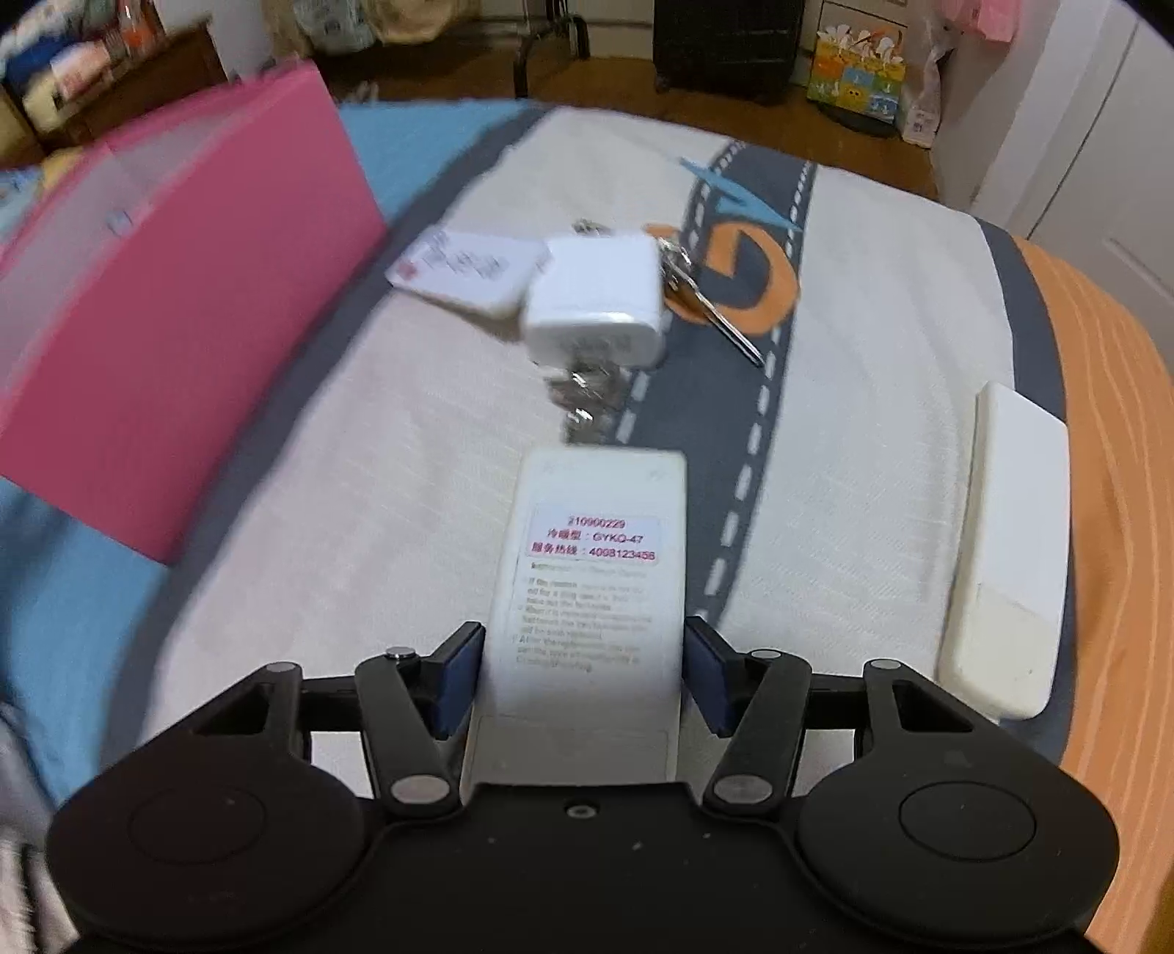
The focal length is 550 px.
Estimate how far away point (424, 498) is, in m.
0.193
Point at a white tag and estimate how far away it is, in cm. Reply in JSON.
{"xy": [469, 267], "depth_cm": 21.3}
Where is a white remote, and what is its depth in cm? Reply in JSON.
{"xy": [591, 579], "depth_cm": 13.5}
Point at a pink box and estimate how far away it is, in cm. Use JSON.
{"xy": [183, 352], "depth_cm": 16.2}
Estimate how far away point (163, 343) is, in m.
0.152
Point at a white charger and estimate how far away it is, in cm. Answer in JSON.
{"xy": [599, 301], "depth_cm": 19.3}
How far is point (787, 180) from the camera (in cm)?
26.8
